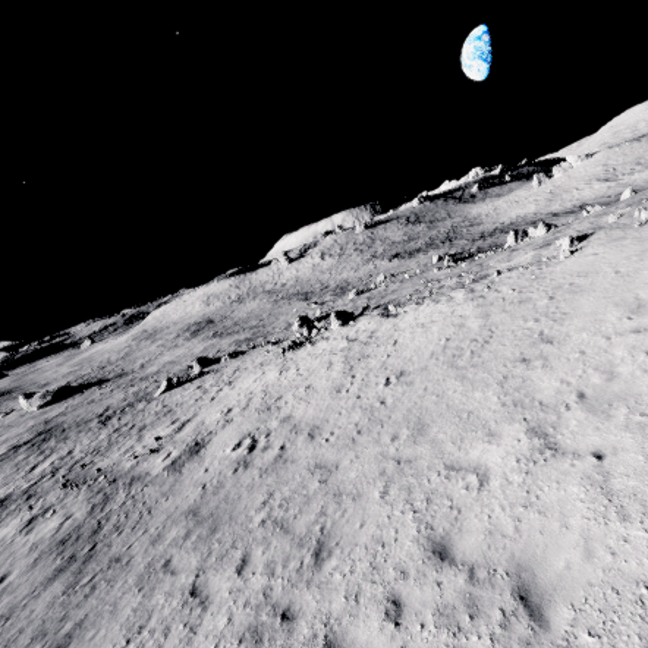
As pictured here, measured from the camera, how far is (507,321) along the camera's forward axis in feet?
48.7

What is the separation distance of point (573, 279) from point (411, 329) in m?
7.22

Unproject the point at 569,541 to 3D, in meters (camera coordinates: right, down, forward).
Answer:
(3.45, 3.07, 6.18)

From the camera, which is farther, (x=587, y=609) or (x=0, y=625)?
(x=0, y=625)

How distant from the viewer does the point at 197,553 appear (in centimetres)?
1087

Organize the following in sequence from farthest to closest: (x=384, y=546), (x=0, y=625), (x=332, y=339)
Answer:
(x=332, y=339) → (x=0, y=625) → (x=384, y=546)

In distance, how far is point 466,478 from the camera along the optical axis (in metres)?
8.67

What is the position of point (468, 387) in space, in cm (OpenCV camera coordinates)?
(383, 173, 1210)

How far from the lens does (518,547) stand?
6548 mm

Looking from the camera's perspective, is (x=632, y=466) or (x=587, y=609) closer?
(x=587, y=609)

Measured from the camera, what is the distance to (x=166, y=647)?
8198 mm

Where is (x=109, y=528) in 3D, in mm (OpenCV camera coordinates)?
(-6728, 6496, 14746)

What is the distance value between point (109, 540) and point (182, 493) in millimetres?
2344

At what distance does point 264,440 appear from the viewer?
52.7ft

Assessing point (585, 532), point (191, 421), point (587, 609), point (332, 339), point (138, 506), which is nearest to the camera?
point (587, 609)

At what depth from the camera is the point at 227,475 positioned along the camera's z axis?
14582mm

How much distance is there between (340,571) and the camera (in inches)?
313

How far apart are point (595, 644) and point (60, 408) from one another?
208 feet

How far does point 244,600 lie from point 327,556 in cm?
173

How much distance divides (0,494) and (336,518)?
86.5 feet

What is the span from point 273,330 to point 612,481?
161 ft

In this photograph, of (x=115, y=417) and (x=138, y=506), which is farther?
(x=115, y=417)

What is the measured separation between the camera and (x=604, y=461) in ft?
23.6
